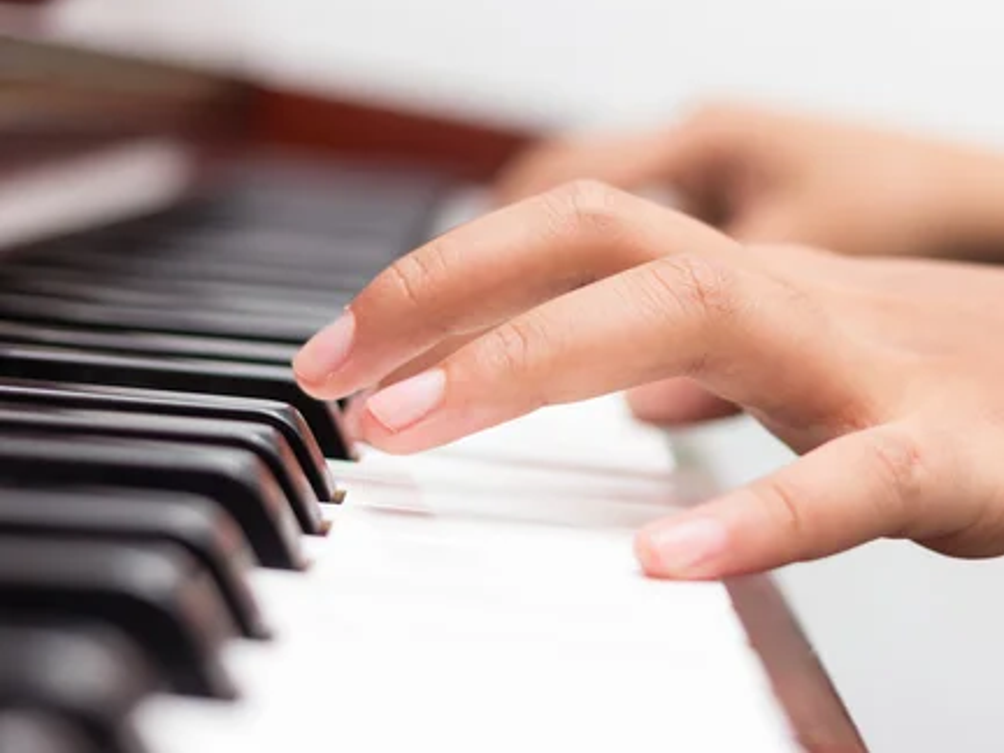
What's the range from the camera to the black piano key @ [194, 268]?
65 cm
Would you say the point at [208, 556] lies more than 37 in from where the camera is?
no
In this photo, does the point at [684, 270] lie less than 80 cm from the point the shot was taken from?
yes
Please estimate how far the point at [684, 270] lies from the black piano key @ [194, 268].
20 cm
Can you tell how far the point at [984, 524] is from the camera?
51 cm
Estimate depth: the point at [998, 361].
54 cm
